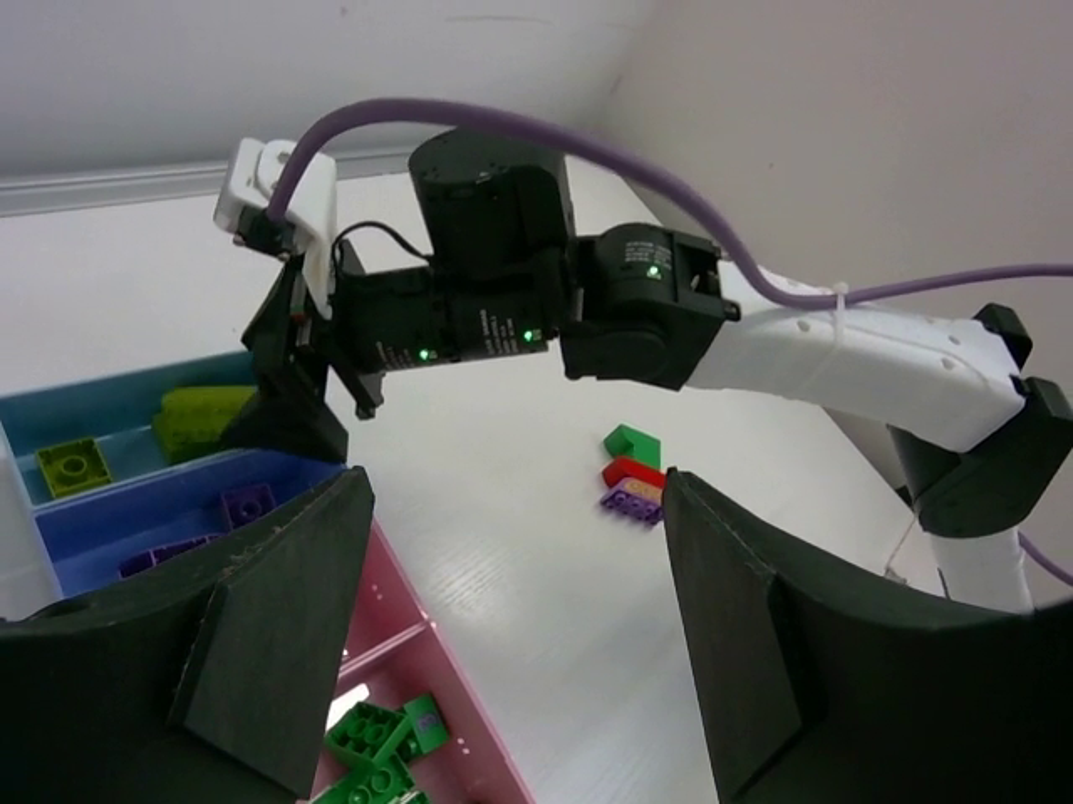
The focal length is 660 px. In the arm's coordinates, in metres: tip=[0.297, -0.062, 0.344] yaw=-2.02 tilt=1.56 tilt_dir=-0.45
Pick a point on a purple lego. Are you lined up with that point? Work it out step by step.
Purple lego: at (247, 503)
Spot straight below the gripper: (288, 767)
Error right in the image ≈ -0.065 m
Error up in the image ≈ 0.149 m
Image right, in the arm's axes = (cos(yaw), sin(yaw)) = (cos(-2.02), sin(-2.02)) = (-0.434, -0.901)
Image up, in the arm's axes = (-sin(yaw), cos(yaw)) = (0.901, -0.434)
Move = error right × image right + error up × image up = -0.065 × (-0.434, -0.901) + 0.149 × (0.901, -0.434) = (0.162, -0.006) m
Goal = tip + move = (0.297, -0.062) + (0.162, -0.006) = (0.459, -0.068) m
Length of the move = √(0.162² + (-0.006)²) = 0.162 m
Lined up (within 0.02 m)? 0.162 ≥ 0.02, so no
